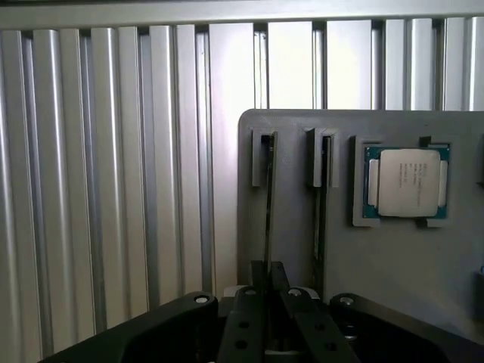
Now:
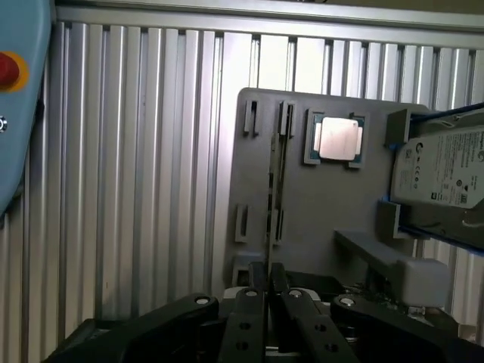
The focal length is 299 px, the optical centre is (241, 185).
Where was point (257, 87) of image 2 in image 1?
[268, 105]
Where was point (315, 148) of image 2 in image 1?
[371, 201]
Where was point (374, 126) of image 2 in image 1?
[465, 156]
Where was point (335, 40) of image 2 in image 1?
[388, 20]
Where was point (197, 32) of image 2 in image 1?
[166, 27]
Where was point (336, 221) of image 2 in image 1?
[408, 310]
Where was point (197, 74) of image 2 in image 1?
[172, 94]
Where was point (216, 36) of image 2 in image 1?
[198, 32]
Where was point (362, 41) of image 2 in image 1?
[433, 18]
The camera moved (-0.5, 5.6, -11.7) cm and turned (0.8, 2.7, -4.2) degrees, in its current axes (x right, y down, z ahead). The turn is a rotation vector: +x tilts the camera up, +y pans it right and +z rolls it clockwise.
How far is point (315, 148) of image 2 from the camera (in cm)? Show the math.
Match in image 1: (371, 201)
Lens distortion: small
With the camera's turn undone = (371, 201) rotated by (-0.8, -2.7, 4.2) degrees = (353, 214)
Disparity in y = 214 − 148 = 66 px
Pixels from centre = 214 − 185 = 29 px
Depth = (focal length × move down − pixels from centre × move ahead) / disparity = (299 × 5.6 − 29 × (-11.7)) / 66 = (1674.4 − (-339.3)) / 66 = 2013.7 / 66 = 30.5 cm
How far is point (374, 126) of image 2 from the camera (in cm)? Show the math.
Match in image 1: (465, 156)
Lens distortion: small
With the camera's turn undone = (465, 156) rotated by (-0.8, -2.7, 4.2) degrees = (445, 177)
Disparity in x = 445 − 374 = 71 px
Pixels from centre = 445 − 241 = 204 px
Depth = (focal length × move right − pixels from centre × move ahead) / disparity = (299 × (-0.5) − 204 × (-11.7)) / 71 = (-149.5 − (-2386.8)) / 71 = 2237.3 / 71 = 31.5 cm
